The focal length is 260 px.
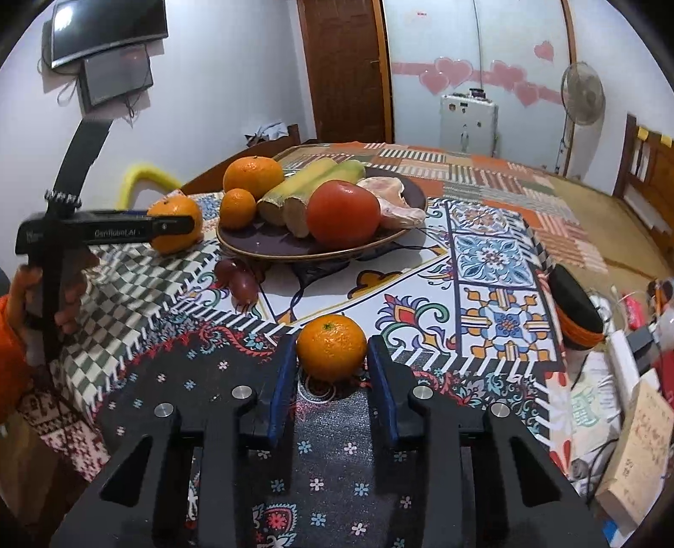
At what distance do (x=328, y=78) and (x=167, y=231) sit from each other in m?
2.78

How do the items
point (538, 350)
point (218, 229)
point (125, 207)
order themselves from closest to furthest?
point (538, 350) < point (218, 229) < point (125, 207)

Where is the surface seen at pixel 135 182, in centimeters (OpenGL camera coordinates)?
(-103.9, 48.3, -99.9)

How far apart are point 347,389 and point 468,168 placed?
3.397ft

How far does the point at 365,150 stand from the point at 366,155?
0.08 meters

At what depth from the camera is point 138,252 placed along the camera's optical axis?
259 millimetres

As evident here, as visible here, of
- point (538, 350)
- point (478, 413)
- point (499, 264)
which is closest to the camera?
point (478, 413)

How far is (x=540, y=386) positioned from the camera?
101 millimetres

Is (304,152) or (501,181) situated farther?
(304,152)

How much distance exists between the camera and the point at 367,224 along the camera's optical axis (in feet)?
0.53

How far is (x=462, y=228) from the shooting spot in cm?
22.4

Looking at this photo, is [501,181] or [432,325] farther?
[501,181]

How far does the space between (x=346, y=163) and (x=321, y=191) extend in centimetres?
10.7

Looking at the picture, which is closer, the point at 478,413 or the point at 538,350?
the point at 478,413

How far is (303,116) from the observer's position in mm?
2481

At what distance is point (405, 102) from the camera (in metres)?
1.66

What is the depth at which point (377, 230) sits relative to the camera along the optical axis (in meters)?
0.19

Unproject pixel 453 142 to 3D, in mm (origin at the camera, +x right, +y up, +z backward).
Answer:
(757, 853, -1427)

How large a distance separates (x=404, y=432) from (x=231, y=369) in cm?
10.4

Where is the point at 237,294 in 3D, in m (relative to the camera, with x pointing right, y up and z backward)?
(-0.067, -0.013, -0.168)

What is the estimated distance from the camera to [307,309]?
164 mm

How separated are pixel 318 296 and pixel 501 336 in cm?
12.1

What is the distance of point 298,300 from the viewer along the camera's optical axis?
0.17 metres
